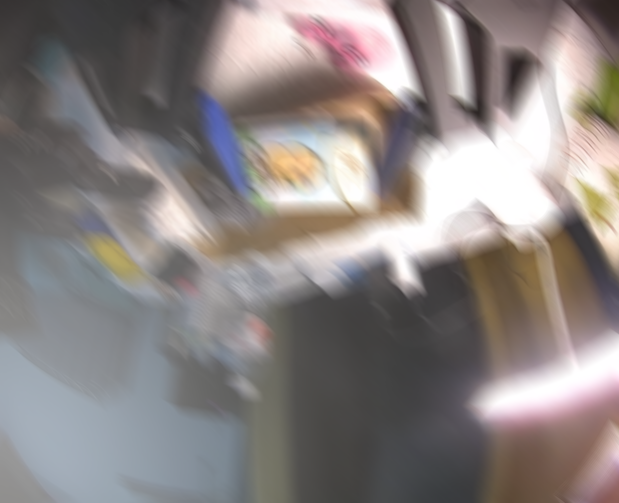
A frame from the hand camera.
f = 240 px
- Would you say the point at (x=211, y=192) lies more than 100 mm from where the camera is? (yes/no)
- yes
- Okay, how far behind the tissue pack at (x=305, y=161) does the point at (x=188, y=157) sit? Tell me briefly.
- by 135 mm
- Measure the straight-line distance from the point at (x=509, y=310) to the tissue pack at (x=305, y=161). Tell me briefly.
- About 494 mm, straight-line.
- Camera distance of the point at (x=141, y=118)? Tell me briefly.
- About 61 mm from the camera.
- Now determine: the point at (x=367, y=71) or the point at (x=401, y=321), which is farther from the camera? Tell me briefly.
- The point at (x=401, y=321) sits farther back.
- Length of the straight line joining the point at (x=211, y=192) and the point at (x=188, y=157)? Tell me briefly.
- Straight line: 66 mm.
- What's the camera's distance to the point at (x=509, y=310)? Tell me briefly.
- Somewhere near 344 mm.
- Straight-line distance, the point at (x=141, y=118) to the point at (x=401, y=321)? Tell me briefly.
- Close to 832 mm.
